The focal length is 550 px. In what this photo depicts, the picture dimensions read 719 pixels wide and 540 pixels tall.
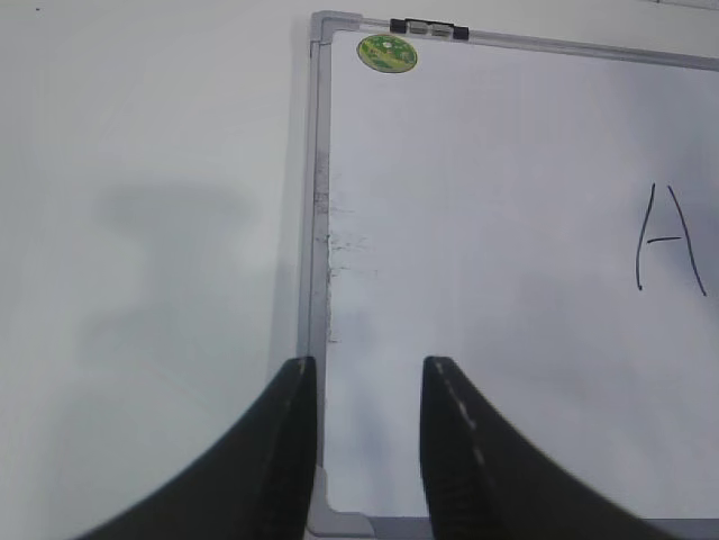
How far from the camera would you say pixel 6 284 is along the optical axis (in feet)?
1.092

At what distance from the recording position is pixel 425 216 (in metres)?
0.397

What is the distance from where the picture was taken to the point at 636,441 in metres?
0.325

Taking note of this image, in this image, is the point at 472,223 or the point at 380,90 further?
the point at 380,90

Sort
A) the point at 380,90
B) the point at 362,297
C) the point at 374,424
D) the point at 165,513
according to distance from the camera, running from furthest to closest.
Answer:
1. the point at 380,90
2. the point at 362,297
3. the point at 374,424
4. the point at 165,513

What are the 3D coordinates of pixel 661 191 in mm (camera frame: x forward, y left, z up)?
(446, -241, 48)

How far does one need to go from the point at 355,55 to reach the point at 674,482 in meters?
0.394

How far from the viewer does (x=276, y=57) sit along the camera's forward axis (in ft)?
1.597

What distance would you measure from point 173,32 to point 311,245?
0.839 feet

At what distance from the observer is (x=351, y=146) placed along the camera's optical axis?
1.401 feet

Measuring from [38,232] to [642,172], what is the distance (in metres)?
0.450

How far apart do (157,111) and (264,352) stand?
0.723 ft

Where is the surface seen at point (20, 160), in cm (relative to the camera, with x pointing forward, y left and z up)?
(38.6, 23.5, 6.3)

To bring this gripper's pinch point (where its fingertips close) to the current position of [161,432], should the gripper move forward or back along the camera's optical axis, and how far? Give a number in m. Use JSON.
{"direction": "forward", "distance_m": 0.177}

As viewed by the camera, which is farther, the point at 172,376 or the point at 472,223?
the point at 472,223

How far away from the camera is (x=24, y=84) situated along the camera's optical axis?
427 millimetres

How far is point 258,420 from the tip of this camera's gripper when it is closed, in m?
0.037

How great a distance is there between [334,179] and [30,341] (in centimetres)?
21.7

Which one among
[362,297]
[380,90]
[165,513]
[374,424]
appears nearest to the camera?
[165,513]

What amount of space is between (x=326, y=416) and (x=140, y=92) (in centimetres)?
29.7

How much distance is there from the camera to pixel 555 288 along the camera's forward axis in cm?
37.8

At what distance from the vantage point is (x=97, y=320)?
328 mm

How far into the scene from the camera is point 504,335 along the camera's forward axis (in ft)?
1.152

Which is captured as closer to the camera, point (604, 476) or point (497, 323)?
point (604, 476)

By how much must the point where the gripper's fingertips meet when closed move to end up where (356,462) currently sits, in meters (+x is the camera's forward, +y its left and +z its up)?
(0.175, 0.004, -0.077)

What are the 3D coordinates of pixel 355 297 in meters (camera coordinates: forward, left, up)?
(0.351, 0.003, -0.029)

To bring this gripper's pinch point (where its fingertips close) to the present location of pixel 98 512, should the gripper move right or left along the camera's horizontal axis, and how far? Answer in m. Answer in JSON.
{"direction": "left", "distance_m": 0.130}
